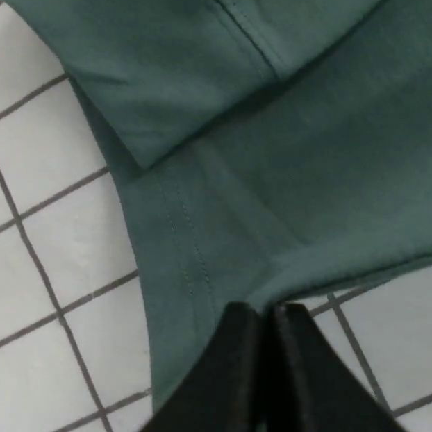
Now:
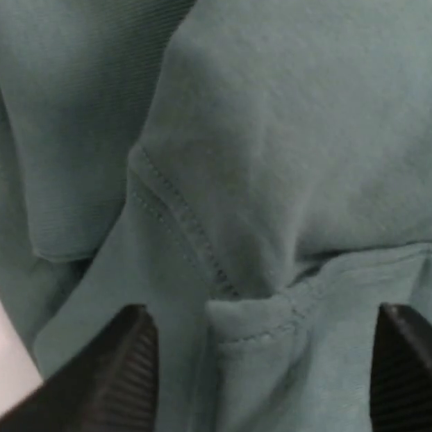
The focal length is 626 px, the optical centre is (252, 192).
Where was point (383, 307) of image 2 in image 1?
on the gripper
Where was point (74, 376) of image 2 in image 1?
on the gripper
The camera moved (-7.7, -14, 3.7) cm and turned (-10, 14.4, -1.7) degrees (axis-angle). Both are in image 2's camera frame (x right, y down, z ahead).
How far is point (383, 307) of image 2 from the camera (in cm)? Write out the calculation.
Match in image 1: it moves with the camera, so can't triangulate
Estimated depth ≈ 11.3 cm
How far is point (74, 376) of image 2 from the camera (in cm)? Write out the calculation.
Match in image 1: it moves with the camera, so can't triangulate
Estimated depth ≈ 8.7 cm
